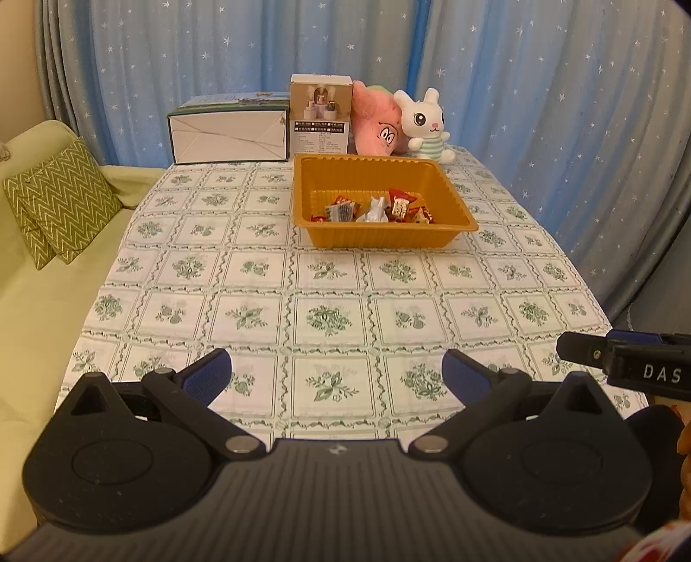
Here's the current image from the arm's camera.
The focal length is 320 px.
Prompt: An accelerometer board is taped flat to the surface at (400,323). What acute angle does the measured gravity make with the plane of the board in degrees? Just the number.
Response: 90

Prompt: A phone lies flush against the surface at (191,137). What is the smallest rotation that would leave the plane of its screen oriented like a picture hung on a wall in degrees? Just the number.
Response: 3

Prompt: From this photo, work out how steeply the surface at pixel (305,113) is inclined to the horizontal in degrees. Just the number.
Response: 89

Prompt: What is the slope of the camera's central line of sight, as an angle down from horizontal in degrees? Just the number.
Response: 46

